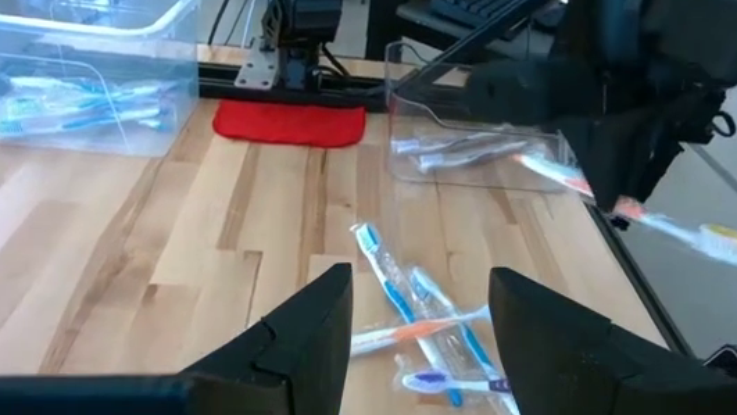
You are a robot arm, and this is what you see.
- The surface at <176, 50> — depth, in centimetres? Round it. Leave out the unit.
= 48
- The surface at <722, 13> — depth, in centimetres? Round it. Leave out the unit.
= 19
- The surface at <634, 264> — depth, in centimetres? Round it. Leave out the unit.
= 46
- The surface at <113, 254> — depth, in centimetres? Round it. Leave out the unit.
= 40
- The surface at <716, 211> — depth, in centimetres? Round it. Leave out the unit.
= 204
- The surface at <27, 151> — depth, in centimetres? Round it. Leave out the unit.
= 49
